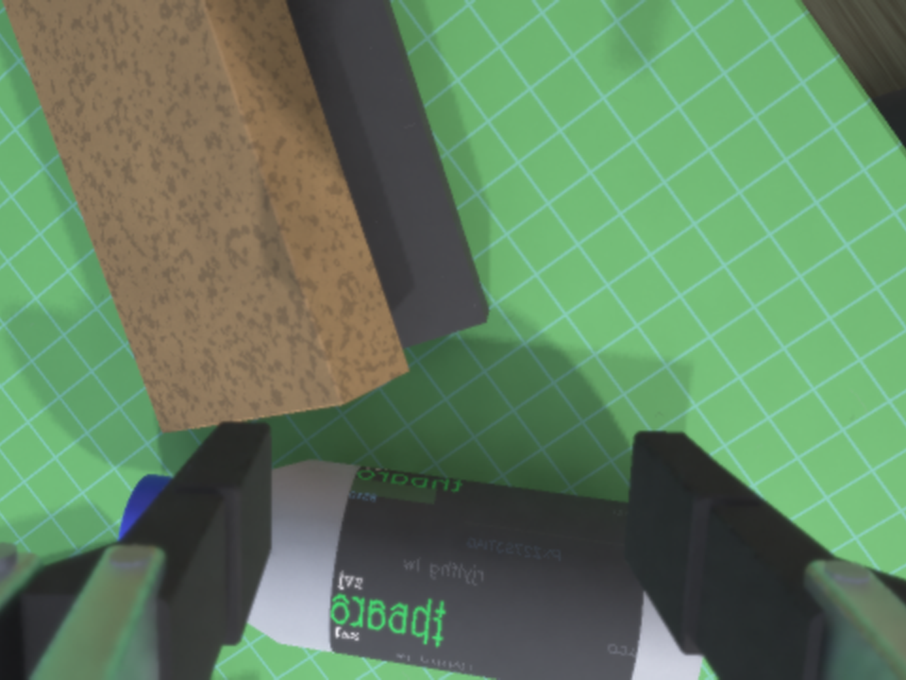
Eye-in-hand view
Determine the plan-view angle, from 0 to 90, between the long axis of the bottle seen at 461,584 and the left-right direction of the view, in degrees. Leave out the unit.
6

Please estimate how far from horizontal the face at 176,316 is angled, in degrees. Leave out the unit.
34

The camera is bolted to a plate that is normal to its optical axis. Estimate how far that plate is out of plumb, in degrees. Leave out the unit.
80

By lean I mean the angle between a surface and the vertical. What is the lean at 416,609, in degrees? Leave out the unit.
89

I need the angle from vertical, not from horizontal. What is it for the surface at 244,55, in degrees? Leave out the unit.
34

